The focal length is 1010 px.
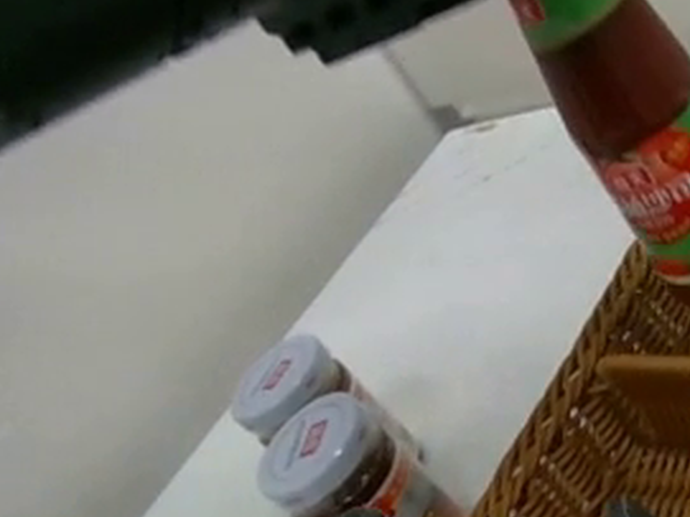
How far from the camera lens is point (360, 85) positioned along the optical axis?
974 millimetres

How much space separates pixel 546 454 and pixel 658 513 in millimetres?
56

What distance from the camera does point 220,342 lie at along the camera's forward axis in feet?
2.887

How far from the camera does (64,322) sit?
81.0cm

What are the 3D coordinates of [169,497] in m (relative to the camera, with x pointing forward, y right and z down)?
(0.750, -0.127, 0.176)

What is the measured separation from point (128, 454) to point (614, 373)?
1.689 ft

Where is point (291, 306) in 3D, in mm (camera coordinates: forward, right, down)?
(920, -45, 45)

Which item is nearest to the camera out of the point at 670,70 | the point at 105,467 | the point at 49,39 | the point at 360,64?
the point at 49,39

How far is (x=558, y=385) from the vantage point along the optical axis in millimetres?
428

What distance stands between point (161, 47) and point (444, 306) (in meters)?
0.446

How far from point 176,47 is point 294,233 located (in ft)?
2.150

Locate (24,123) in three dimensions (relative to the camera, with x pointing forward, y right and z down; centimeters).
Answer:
(24.7, -7.1, -2.9)

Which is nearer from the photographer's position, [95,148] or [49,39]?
[49,39]

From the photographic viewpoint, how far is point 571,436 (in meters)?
0.419

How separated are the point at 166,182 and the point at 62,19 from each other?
0.628 m

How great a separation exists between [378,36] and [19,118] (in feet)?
0.340

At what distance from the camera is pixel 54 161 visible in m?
0.814

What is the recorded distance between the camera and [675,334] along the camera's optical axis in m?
0.461

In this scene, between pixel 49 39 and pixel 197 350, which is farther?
pixel 197 350

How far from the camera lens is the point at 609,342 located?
437 mm

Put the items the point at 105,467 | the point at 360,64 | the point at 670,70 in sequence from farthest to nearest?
1. the point at 360,64
2. the point at 105,467
3. the point at 670,70

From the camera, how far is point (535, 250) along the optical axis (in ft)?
2.168

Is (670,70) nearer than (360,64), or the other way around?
(670,70)
